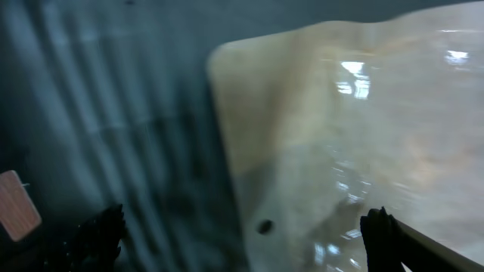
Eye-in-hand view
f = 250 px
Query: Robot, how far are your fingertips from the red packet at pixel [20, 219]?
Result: 9.8 cm
